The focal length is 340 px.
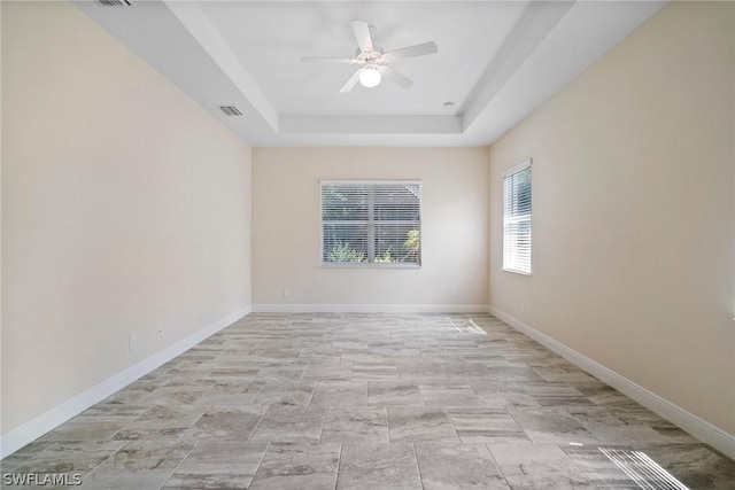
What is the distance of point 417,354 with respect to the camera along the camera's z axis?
140 inches

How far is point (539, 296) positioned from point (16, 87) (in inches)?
186

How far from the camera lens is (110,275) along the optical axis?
256 cm

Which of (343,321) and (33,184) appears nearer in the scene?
(33,184)

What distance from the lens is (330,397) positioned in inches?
99.6

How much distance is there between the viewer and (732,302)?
1.82 metres

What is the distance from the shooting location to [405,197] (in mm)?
5719

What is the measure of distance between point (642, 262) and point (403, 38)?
8.72ft

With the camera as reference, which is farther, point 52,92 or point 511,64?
point 511,64

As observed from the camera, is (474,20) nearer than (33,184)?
No

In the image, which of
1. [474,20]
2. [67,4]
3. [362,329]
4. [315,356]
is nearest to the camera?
[67,4]

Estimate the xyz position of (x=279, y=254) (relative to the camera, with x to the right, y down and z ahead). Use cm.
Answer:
(-148, 15, 566)

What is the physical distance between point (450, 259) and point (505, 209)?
47.7 inches

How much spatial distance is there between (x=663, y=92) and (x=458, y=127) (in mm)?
2871

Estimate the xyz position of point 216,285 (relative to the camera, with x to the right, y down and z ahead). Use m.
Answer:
(-1.97, 0.52, 4.39)

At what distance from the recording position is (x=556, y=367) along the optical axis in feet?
10.3

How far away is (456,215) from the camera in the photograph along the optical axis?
5.64m

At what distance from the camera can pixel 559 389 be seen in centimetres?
266

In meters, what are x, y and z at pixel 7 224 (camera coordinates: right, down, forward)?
(-1.95, -0.11, 1.83)

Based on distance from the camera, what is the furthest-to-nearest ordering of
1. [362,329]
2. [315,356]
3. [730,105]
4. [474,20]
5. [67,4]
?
[362,329] > [315,356] > [474,20] > [67,4] > [730,105]

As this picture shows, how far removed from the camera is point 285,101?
4414 millimetres

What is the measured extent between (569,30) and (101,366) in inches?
166

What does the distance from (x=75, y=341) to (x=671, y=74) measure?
4279 mm
